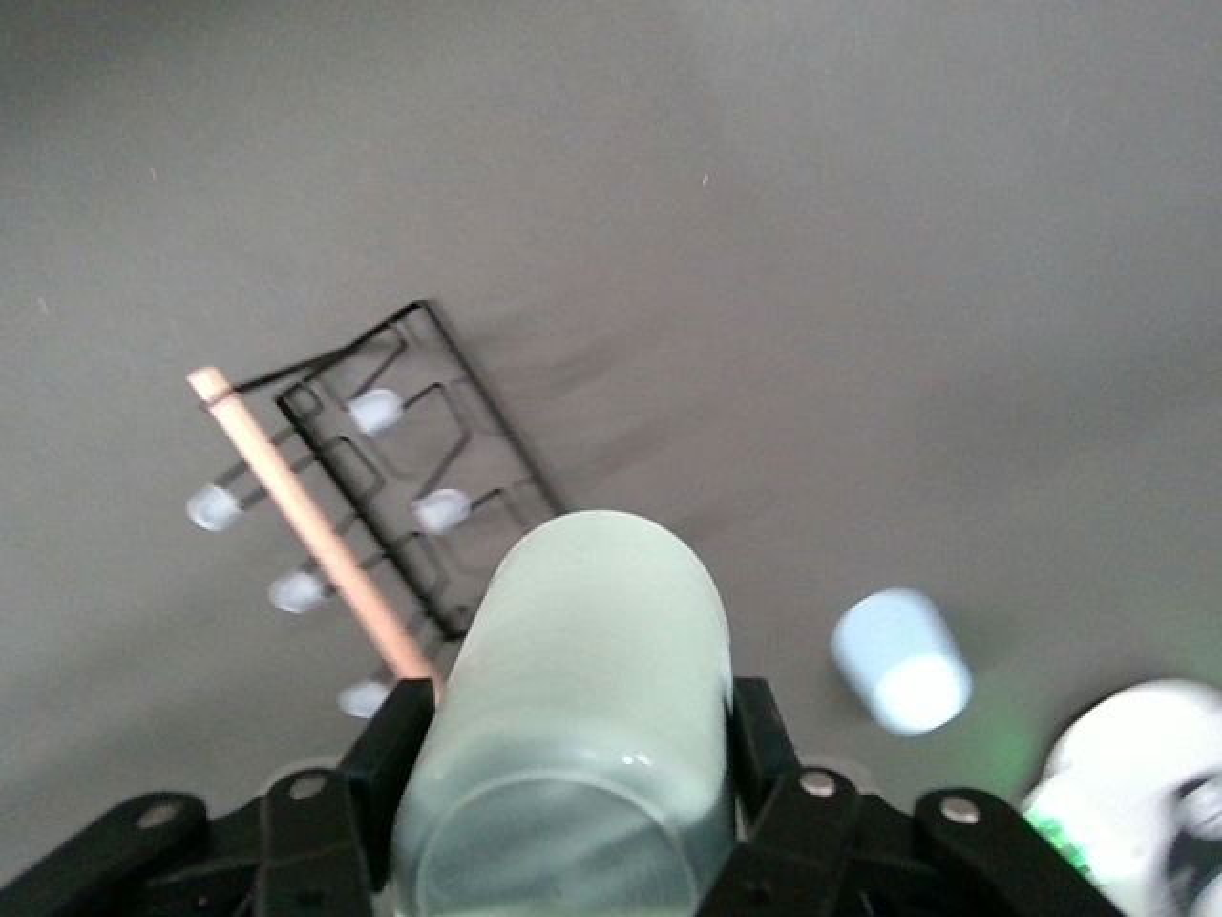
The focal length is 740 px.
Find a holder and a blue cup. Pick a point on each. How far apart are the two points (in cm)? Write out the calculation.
Holder: pixel (411, 469), depth ≈ 54.8 cm
Blue cup: pixel (904, 660), depth ≈ 49.6 cm
Offset in the image plane ≈ 36.9 cm
Depth offset = 54.8 − 49.6 = 5.2 cm
Distance = √(offset in the image plane² + depth offset²) = √(36.9² + 5.2²) = 37.3 cm
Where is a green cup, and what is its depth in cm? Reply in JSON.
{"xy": [583, 707], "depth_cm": 11.7}
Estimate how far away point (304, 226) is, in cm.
50.2
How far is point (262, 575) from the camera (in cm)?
57.4
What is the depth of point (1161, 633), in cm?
57.4
